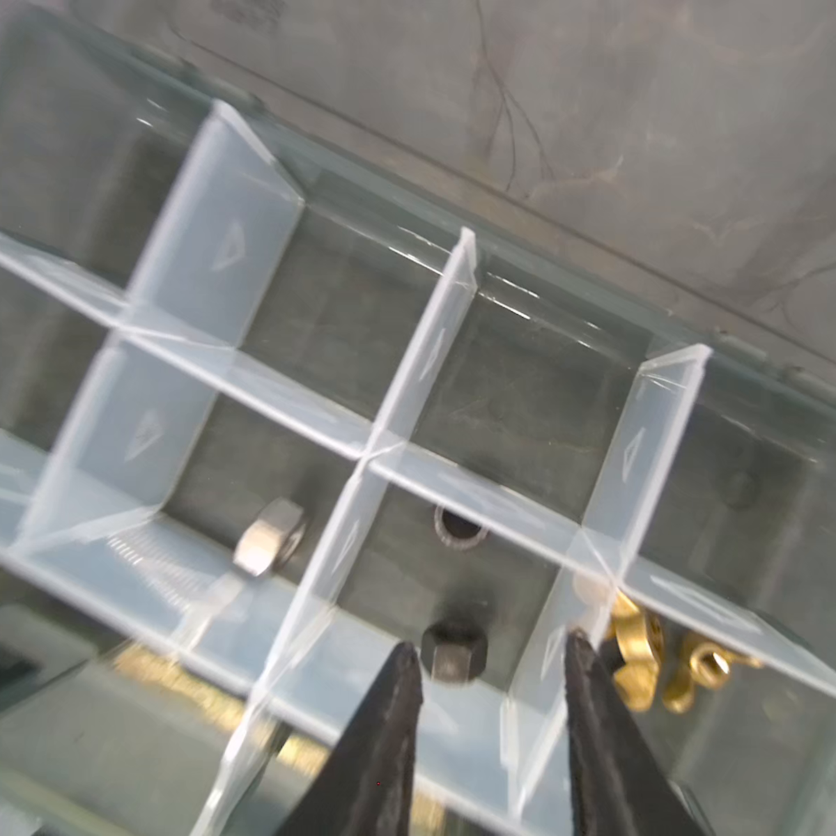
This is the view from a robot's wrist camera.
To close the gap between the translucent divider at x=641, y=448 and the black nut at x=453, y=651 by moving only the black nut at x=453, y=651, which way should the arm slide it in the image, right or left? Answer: right
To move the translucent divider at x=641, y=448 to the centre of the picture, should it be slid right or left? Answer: left
